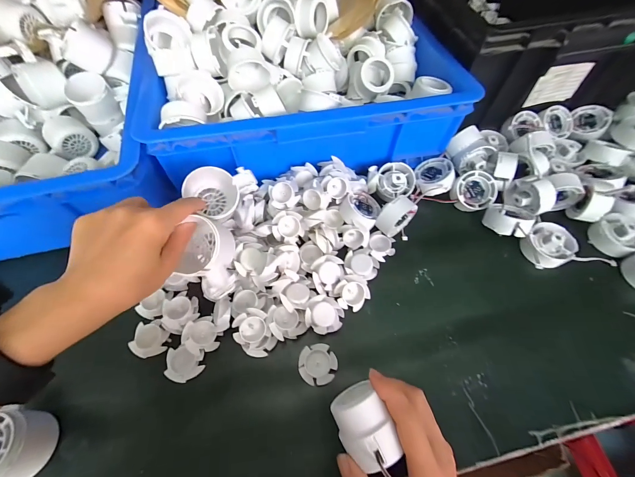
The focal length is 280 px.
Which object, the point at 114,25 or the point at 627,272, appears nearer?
the point at 627,272

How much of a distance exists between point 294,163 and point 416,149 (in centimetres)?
18.4

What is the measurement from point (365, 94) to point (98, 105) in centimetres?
40.4

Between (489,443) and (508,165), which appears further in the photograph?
(508,165)

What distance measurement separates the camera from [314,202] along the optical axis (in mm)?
375

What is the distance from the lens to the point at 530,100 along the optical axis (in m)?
0.436

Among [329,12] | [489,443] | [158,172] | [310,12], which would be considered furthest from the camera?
[329,12]

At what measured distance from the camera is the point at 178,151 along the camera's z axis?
0.322 meters

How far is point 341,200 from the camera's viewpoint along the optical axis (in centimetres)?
38.3

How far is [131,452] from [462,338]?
0.364 m

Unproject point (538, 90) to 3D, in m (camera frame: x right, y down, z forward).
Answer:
(0.334, -0.224, 0.422)

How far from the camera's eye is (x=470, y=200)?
1.274 ft

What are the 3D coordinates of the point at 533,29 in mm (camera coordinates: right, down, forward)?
(254, -246, 329)

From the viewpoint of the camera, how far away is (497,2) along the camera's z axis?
64.3 cm

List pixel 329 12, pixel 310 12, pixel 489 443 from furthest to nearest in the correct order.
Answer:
1. pixel 329 12
2. pixel 310 12
3. pixel 489 443

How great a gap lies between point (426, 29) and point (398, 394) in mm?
482

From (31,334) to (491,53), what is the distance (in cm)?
52.6

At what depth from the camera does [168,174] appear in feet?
1.135

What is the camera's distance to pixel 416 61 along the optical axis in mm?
430

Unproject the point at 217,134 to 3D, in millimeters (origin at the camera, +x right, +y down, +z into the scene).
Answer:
(-117, -121, 326)

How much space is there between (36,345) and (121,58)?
456 mm

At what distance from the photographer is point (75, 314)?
0.647 feet

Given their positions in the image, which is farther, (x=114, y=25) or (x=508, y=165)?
(x=114, y=25)
